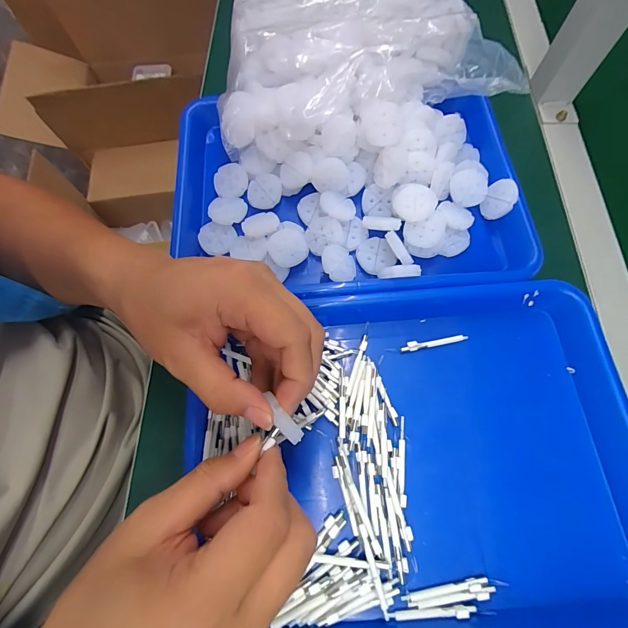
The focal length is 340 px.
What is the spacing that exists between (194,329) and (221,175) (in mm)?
221

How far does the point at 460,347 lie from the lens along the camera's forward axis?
0.300 metres

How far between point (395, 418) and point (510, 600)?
0.444 feet

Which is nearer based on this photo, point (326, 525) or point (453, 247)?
point (326, 525)

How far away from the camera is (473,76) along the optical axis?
0.314 m

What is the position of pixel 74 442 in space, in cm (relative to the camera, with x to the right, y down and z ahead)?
(-20.1, 10.8, 28.9)

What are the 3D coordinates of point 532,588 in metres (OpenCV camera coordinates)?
(0.149, 0.186, 0.233)

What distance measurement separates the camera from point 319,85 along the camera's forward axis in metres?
0.310

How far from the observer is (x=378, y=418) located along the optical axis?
27.2 centimetres

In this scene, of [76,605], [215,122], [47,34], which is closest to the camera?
[76,605]

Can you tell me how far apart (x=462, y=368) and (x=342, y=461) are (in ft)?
0.428

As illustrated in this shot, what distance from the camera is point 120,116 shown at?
847 mm

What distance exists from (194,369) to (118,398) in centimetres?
19.5

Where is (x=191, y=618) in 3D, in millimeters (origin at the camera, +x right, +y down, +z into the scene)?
(-47, 117, 131)

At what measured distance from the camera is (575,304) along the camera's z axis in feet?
0.937

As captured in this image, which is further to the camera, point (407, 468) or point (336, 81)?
point (336, 81)

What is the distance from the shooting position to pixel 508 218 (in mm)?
331

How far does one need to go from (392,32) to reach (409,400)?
31.3 cm

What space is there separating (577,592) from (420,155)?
0.361 metres

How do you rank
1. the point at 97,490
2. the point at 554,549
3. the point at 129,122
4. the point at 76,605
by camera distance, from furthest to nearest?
the point at 129,122 > the point at 97,490 > the point at 554,549 > the point at 76,605

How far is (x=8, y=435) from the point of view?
0.261m

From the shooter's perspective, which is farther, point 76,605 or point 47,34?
point 47,34

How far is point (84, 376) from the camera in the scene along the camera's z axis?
32.3cm
